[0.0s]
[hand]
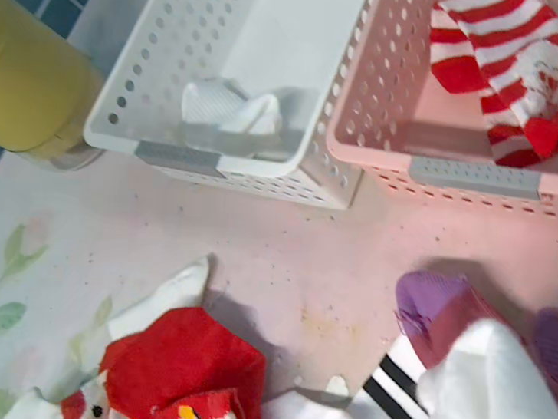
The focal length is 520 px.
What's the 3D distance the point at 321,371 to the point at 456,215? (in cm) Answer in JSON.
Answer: {"estimate_cm": 14.5}
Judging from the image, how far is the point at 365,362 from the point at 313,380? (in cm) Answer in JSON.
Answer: {"estimate_cm": 4.1}
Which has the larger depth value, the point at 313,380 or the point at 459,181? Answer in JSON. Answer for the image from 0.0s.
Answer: {"estimate": "point at 313,380"}
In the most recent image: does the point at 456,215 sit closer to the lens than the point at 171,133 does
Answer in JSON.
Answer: {"estimate": true}
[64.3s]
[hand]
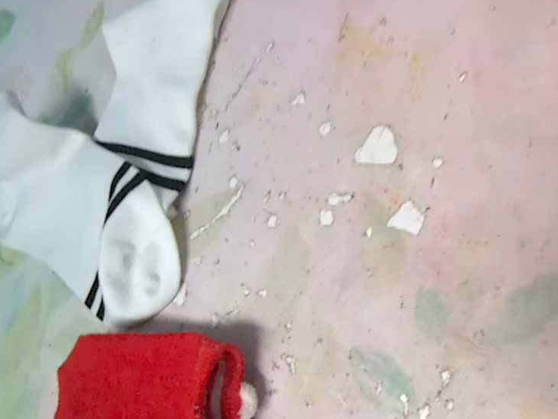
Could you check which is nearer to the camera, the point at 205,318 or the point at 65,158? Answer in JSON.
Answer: {"estimate": "point at 205,318"}
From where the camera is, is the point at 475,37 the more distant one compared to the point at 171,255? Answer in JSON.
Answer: {"estimate": false}
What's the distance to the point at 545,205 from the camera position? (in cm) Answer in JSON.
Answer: {"estimate_cm": 17.7}
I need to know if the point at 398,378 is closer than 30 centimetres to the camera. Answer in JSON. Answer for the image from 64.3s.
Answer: {"estimate": true}
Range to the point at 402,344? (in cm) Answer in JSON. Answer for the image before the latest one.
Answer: {"estimate_cm": 34.7}
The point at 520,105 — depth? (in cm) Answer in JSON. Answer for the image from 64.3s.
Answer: {"estimate_cm": 19.3}
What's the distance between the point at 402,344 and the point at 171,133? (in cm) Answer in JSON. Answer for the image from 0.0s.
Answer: {"estimate_cm": 29.4}
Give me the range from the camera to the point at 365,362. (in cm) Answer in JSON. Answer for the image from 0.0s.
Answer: {"estimate_cm": 36.1}
